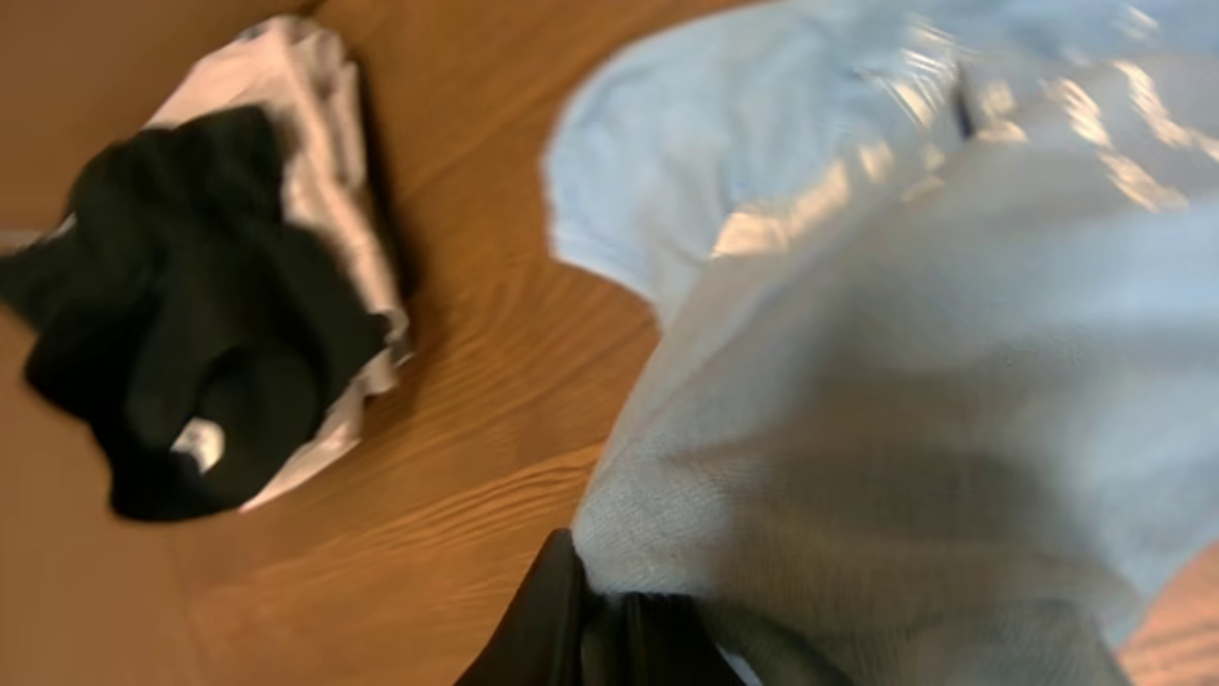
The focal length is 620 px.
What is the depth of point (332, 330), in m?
0.344
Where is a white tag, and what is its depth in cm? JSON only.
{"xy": [200, 439], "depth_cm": 35.5}
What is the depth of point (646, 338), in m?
0.371
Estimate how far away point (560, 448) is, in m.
0.406
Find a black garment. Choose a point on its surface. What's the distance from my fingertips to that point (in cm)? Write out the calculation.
Where the fingertips would meet: at (605, 563), depth ≈ 9.5 cm
Black garment: at (187, 302), depth ≈ 33.2 cm
Ahead = object depth - fingertip depth = 33.2 - 9.5 = 23.7 cm
Right of the fingertips ≈ -22.8 cm
Down from the fingertips ≈ -5.7 cm
Straight-line distance = √(ahead² + right² + down²) = √(23.7² + (-22.8)² + (-5.7)²) = 33.4 cm
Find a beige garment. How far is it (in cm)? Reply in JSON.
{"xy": [280, 69], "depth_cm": 38.9}
